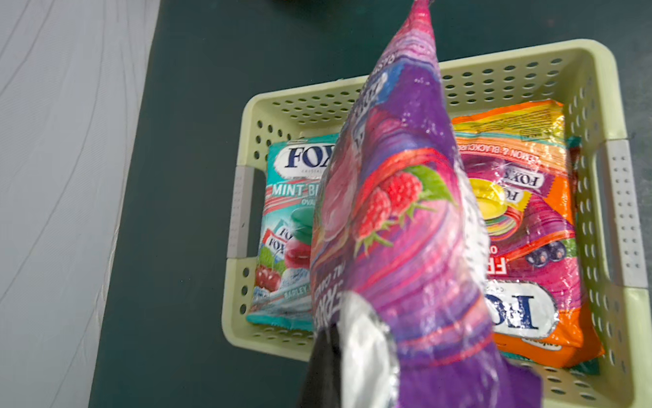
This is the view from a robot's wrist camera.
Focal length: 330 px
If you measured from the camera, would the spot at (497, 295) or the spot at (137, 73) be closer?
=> the spot at (497, 295)
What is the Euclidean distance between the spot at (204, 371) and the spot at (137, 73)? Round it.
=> 0.43 m
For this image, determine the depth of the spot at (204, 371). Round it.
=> 0.41 m
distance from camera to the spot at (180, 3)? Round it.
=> 0.51 m
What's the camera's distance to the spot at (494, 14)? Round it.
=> 0.29 m
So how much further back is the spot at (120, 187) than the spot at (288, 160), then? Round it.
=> 0.22 m
